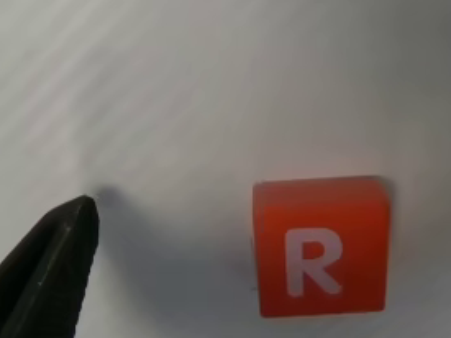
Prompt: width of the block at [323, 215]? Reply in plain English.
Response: Something like 0.029m.

